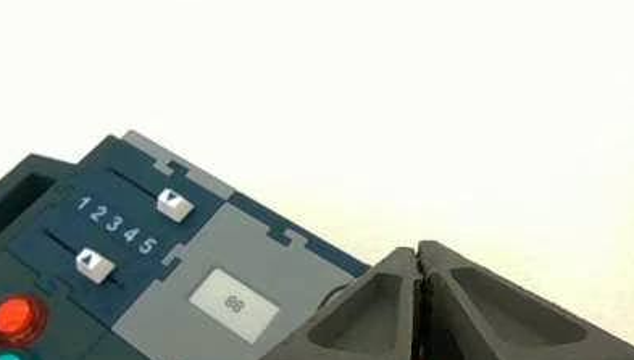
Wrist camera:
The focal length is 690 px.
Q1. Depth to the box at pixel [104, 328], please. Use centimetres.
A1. 39.9 centimetres.

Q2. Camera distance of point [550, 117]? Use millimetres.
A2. Around 539 millimetres.

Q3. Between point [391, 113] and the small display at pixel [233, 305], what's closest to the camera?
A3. Should be the small display at pixel [233, 305].

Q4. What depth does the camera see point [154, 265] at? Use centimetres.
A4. I'd say 41.8 centimetres.

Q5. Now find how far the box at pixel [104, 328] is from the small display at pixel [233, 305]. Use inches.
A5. Close to 2.9 inches.

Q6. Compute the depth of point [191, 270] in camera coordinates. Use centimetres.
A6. Point [191, 270] sits about 41.4 centimetres away.

